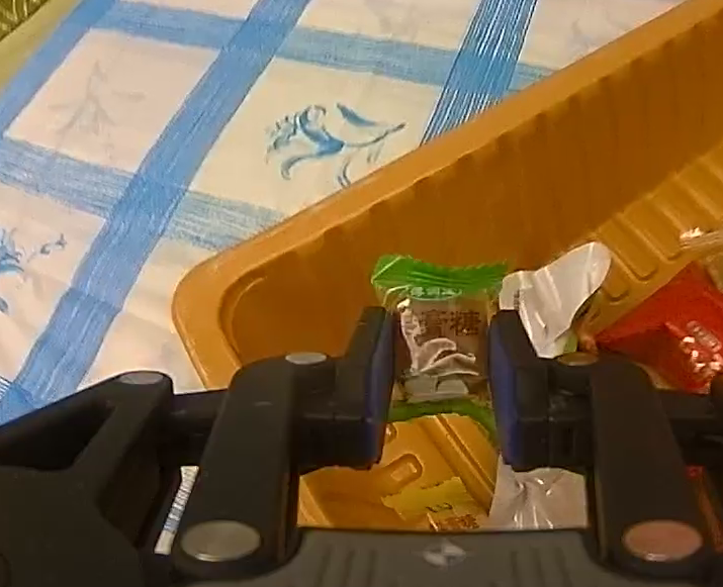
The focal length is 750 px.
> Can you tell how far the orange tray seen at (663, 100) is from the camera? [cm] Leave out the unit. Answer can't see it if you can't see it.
25.7
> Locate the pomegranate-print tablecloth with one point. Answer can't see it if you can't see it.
can't see it
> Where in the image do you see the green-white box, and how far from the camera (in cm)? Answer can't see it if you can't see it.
can't see it
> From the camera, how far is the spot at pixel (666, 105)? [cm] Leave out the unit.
25.9
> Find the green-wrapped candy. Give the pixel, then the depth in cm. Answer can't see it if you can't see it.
(434, 327), 15.3 centimeters
